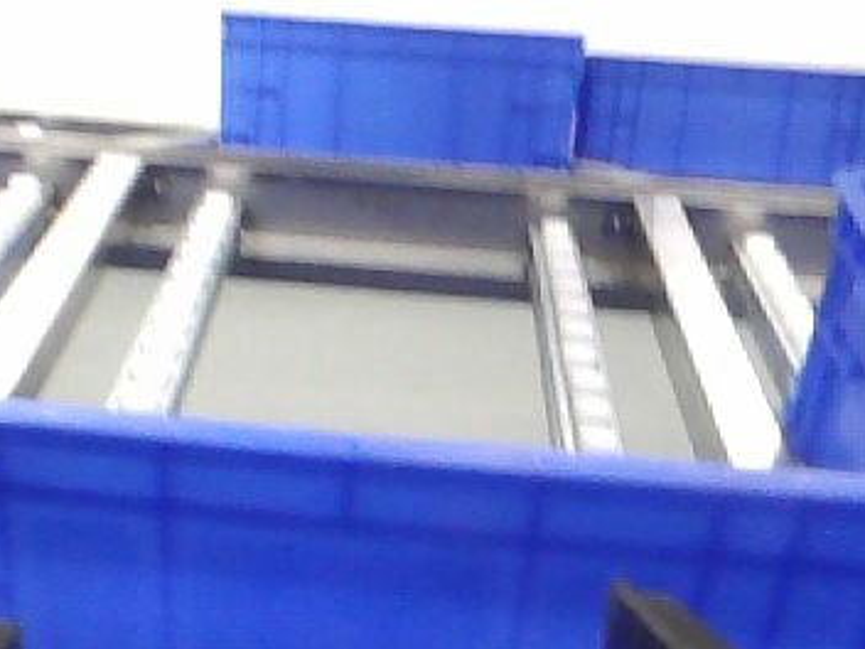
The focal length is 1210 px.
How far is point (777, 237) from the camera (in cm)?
108.1
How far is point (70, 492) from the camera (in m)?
0.464
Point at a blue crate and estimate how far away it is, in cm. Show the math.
Pixel: (384, 92)
Endpoints: (222, 80), (573, 105)
Span in the image = sqrt((573 - 222)^2 + (105 - 80)^2) = 352 px
Physical span ≈ 42.1 cm
Distance from the camera = focal length * physical span / span in the image = 1210 * 42.1 / 352 = 144.7 cm
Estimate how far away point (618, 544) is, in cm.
45.0
